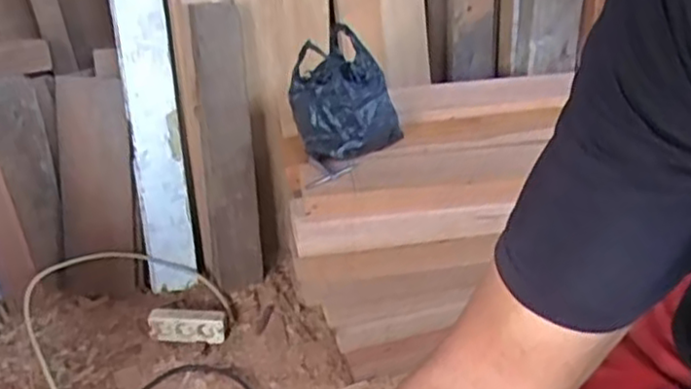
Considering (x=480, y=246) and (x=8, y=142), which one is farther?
(x=8, y=142)

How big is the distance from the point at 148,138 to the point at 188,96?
0.127 meters

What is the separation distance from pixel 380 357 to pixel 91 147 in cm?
76.3

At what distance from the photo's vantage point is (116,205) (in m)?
1.537

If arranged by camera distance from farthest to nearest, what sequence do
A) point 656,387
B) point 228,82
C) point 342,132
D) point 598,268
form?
point 228,82
point 342,132
point 656,387
point 598,268

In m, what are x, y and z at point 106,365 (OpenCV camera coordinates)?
(-0.480, 0.343, 1.415)

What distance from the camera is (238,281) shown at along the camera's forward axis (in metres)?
1.539

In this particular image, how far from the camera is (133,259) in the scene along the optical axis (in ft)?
5.160

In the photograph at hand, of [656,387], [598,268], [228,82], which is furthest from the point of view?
[228,82]

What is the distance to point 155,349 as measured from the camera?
144.0 cm

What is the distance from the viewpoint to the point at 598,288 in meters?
0.311

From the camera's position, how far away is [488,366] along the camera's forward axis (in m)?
0.357

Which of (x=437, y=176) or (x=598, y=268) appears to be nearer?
(x=598, y=268)

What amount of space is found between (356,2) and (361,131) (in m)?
0.442

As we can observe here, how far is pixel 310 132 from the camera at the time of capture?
1.241 metres

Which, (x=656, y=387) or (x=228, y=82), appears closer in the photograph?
(x=656, y=387)

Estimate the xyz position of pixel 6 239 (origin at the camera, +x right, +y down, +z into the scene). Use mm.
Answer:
(-752, 100, 1561)

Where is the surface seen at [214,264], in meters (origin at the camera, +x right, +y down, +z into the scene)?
(-0.293, 0.156, 1.575)

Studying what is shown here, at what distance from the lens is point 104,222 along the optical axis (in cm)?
153.3

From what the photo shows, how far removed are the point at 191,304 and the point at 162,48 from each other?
0.563 m

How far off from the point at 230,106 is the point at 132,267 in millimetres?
442

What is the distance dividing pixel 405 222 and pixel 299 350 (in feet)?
1.310

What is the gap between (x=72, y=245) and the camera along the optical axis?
4.921 feet
